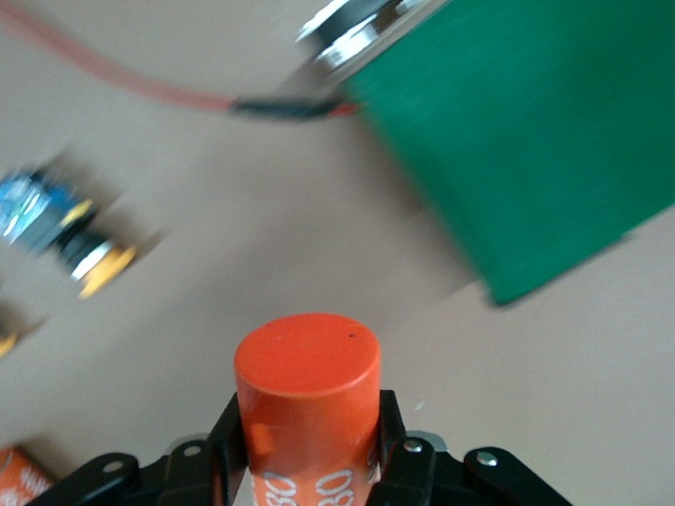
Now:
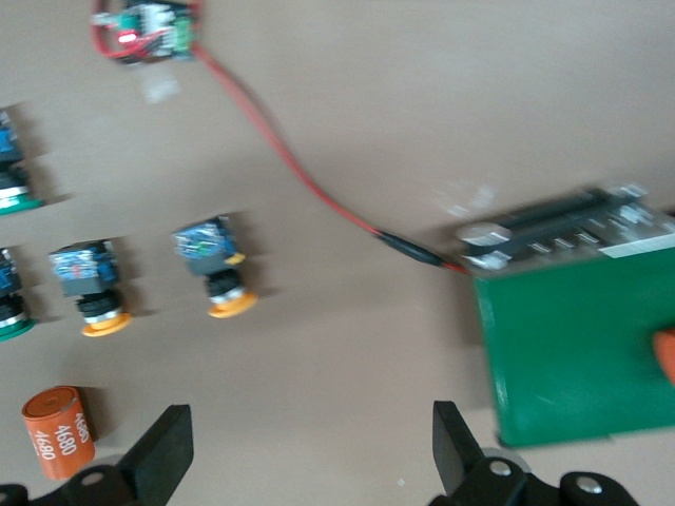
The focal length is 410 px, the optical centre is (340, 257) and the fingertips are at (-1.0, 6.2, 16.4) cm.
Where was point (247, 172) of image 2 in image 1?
[40, 92]
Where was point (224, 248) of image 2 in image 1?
[52, 204]
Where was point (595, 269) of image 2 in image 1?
out of view
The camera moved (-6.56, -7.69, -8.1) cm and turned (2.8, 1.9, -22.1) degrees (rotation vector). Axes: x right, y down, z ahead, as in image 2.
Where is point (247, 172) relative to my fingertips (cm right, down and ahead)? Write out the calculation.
Match in image 1: (40, 92)
Lens distortion: small
Without the rotation = (40, 92) rotated by (-2.8, -1.9, 22.1) degrees = (108, 9)
Parallax in y = 9 - 172 = -163 px
Pixels from centre = 9 - 257 = -248 px
Depth = (focal length × move down - pixels from centre × move ahead) / parallax = (410 × (-7.69) - (-248) × (-8.1)) / (-163) = (-3152.9 - 2008.8) / (-163) = -5161.7 / (-163) = 31.7 cm
Right of the camera = (x - centre x) × depth / focal length = (247 - 340) × 31.7 / 410 = -7.2 cm
Down from the camera = (y - centre y) × depth / focal length = (172 - 257) × 31.7 / 410 = -6.6 cm
From the fingertips = (right, down, depth) - fingertips = (-7.2, -6.6, 31.7) - (-1.0, 6.2, 16.4) = (-6.2, -12.8, 15.3) cm
Would the fingertips close on that exact spot? no
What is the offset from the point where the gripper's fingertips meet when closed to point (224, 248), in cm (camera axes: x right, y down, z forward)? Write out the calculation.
Match in image 1: (52, 204)
Lens distortion: small
Without the rotation = (52, 204) rotated by (-2.8, -1.9, 22.1) degrees = (73, 115)
Parallax in x = 73 - 224 = -151 px
Pixels from centre = 73 - 340 = -267 px
Depth = (focal length × move right - pixels from centre × move ahead) / parallax = (410 × (-6.56) - (-267) × (-8.1)) / (-151) = (-2689.6 - 2162.7) / (-151) = -4852.3 / (-151) = 32.1 cm
Right of the camera = (x - centre x) × depth / focal length = (224 - 340) × 32.1 / 410 = -9.1 cm
Down from the camera = (y - centre y) × depth / focal length = (248 - 257) × 32.1 / 410 = -0.7 cm
From the fingertips = (right, down, depth) - fingertips = (-9.1, -0.7, 32.1) - (-1.0, 6.2, 16.4) = (-8.1, -6.9, 15.7) cm
Would the fingertips close on that exact spot? no
